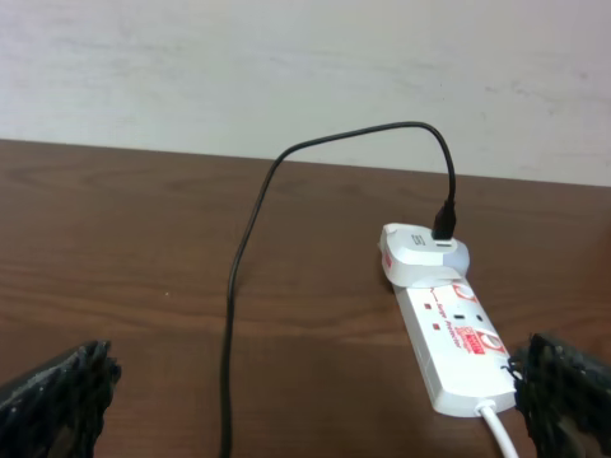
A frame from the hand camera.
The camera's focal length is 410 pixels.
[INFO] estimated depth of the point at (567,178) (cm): 64.6
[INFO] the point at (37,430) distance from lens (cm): 7.3
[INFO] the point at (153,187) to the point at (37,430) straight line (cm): 46.0
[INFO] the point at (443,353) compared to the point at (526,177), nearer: point at (443,353)
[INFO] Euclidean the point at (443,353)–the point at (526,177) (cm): 46.7
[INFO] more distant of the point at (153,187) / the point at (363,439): point at (153,187)
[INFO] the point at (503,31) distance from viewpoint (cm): 53.0
